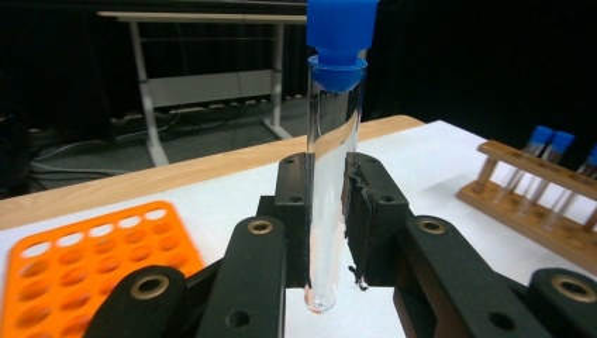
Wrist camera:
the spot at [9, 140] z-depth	1309 millimeters
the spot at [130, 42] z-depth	1486 millimeters
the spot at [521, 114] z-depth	968 millimeters
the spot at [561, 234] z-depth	361 millimeters
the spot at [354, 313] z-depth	268 millimeters
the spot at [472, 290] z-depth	52 millimeters
